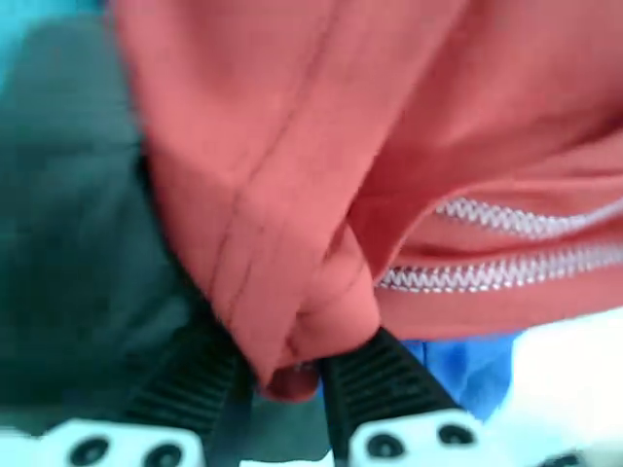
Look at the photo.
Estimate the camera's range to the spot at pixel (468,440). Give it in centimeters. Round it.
Looking through the camera, the spot at pixel (468,440) is about 8 cm away.
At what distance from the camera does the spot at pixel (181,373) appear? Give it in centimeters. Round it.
From the viewpoint of this photo, the spot at pixel (181,373) is 9 cm away.
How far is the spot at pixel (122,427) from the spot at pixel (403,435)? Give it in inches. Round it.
A straight line from the spot at pixel (122,427) to the spot at pixel (403,435) would be 2 in long.
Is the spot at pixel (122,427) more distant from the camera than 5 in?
No.
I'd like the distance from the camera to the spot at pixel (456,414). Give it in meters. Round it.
In this image, the depth of the spot at pixel (456,414) is roughly 0.08 m.
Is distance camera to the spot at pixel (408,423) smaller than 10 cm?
Yes.
